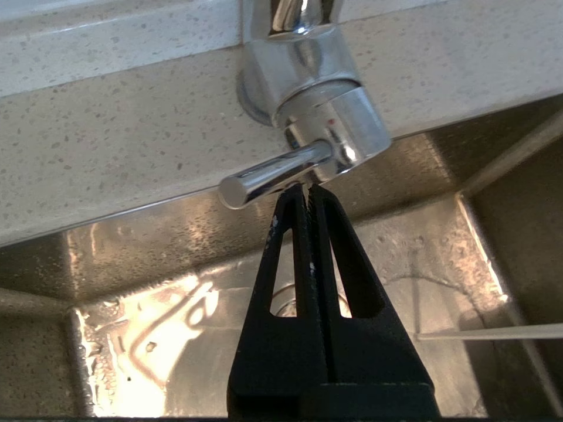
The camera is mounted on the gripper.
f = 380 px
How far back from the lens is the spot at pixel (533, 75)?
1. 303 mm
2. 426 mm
1. 303 mm
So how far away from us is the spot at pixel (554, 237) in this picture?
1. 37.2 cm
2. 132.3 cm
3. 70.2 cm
1. 37.2 cm
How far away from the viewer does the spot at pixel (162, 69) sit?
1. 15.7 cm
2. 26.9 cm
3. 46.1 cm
2. 26.9 cm
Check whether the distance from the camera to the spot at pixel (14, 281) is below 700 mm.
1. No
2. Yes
2. Yes
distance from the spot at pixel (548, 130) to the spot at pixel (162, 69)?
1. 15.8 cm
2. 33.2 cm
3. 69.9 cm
2. 33.2 cm
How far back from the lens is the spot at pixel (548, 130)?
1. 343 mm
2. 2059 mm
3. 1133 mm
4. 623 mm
1. 343 mm
